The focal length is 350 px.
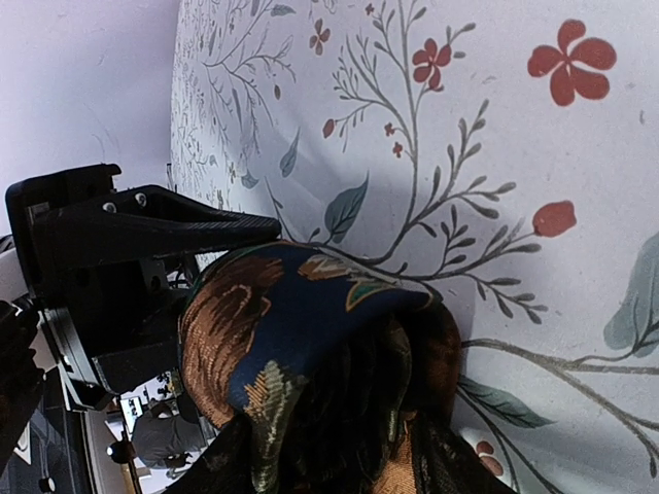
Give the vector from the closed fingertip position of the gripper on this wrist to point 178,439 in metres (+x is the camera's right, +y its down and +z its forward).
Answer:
(-1.155, 1.425, 2.116)

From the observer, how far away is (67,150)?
0.50m

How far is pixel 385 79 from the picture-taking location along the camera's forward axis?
9.0cm

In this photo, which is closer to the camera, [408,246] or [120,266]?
[408,246]

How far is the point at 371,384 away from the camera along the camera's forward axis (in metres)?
0.09

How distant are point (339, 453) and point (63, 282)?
110 mm

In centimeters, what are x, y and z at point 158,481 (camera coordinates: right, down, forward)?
(-164.7, 225.1, 254.3)

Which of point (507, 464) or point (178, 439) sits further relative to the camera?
point (178, 439)

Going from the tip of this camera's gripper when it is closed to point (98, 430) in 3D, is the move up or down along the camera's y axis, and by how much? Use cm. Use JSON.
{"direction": "down", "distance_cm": 234.9}

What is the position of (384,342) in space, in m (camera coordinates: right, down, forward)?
(0.014, 0.025, 0.086)

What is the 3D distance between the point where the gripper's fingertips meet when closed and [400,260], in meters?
0.05

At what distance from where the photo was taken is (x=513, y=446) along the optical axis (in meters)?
0.07

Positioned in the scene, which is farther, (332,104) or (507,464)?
(332,104)

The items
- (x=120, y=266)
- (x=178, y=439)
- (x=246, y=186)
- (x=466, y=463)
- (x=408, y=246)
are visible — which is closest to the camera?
(x=466, y=463)

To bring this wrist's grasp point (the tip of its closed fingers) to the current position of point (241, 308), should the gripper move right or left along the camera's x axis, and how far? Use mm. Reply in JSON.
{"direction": "left", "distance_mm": 23}

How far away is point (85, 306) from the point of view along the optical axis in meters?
0.11

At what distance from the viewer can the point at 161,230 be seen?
103 millimetres

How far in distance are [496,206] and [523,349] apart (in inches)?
1.23

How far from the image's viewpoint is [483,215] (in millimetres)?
71

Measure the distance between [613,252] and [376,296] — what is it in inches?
1.91

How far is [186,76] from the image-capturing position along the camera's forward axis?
36.3 centimetres

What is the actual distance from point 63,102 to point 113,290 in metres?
0.55

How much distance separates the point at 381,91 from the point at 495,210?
1.88 inches

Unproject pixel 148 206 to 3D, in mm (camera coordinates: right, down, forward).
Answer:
(-77, -16, 135)

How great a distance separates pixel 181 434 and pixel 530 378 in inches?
112.26

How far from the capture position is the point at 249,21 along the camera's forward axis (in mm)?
172

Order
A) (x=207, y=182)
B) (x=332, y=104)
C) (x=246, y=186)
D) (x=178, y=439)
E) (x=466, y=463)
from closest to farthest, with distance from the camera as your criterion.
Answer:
(x=466, y=463) → (x=332, y=104) → (x=246, y=186) → (x=207, y=182) → (x=178, y=439)
